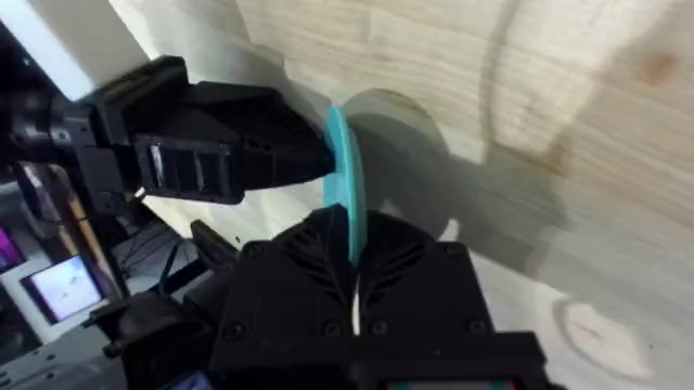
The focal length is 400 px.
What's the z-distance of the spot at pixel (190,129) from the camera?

0.205 m

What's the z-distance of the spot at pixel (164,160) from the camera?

0.205 m

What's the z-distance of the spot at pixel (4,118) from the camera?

0.227 m

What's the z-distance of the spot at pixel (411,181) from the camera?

0.227 m

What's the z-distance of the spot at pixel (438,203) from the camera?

0.221 m

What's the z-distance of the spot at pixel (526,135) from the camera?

0.172 m

